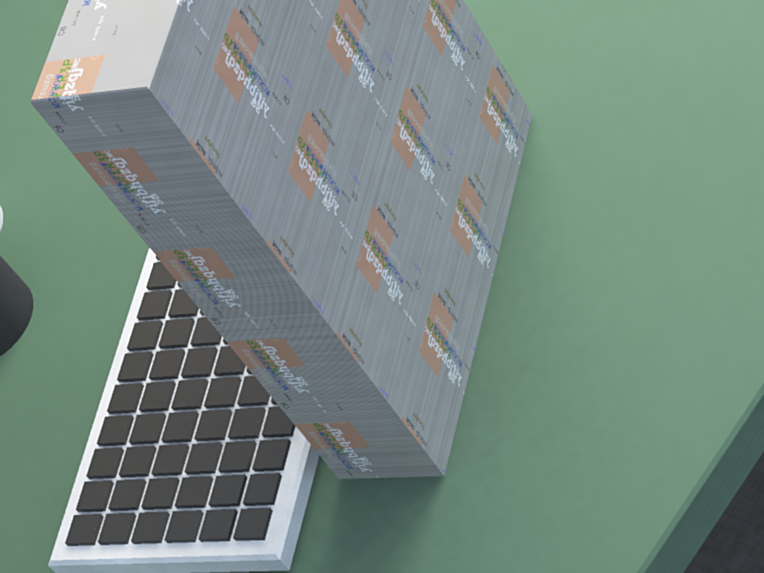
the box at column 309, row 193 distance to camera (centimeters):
110
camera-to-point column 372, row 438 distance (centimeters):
118
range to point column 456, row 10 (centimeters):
124
